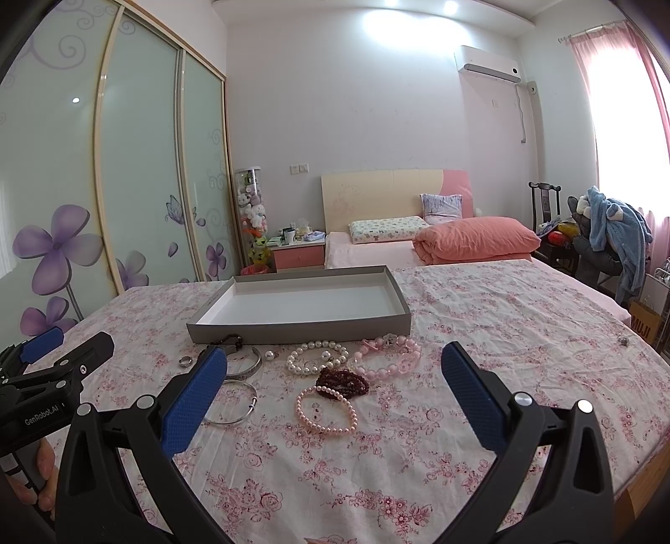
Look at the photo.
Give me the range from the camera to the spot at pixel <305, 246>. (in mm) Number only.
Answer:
2163
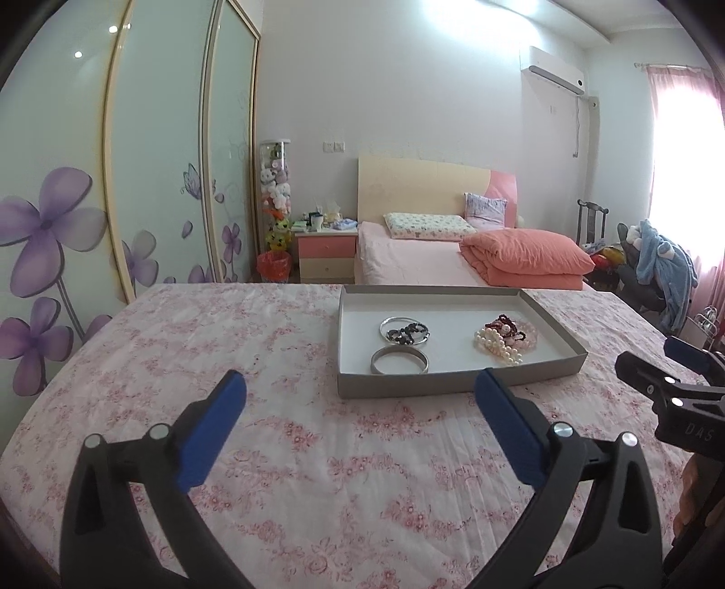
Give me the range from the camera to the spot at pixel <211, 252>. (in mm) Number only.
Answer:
1478
